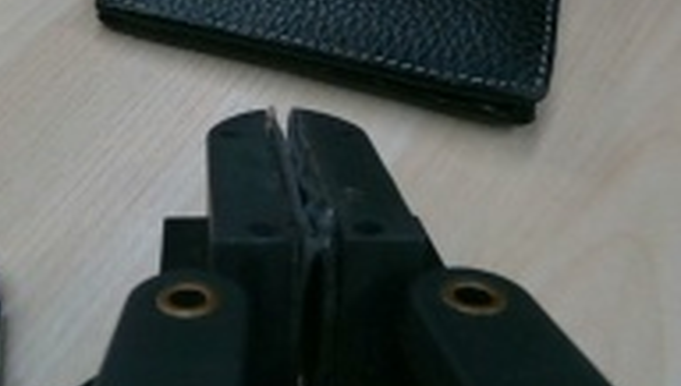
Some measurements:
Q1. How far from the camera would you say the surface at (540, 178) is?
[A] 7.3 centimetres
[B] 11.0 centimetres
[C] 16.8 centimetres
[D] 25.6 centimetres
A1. C

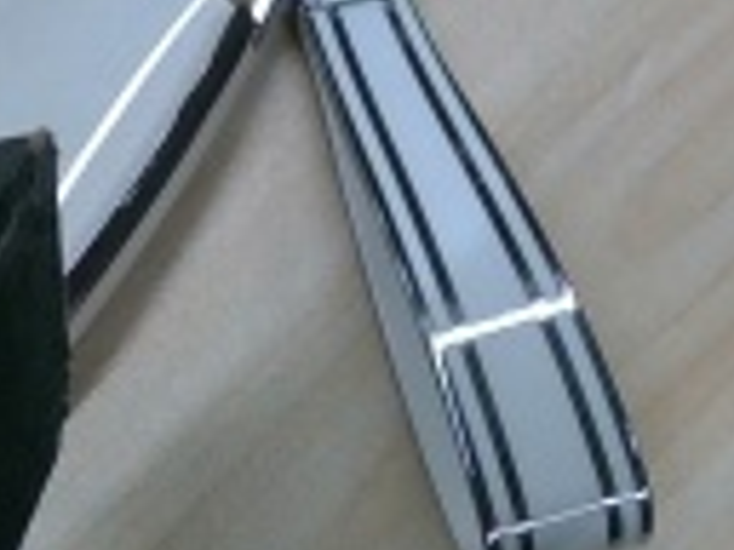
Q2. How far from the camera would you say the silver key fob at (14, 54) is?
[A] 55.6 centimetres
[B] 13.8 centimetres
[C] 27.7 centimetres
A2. B

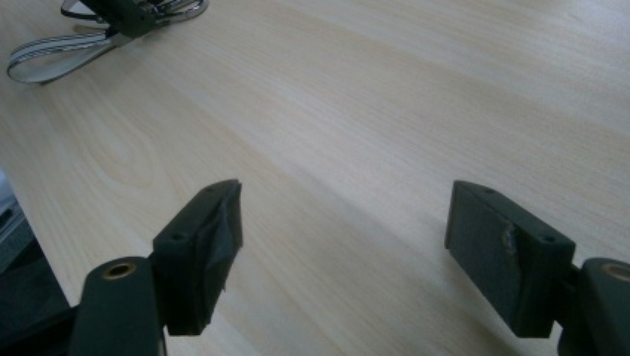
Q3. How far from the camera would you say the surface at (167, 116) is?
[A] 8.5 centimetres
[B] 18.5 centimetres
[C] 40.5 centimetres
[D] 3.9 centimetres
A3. B

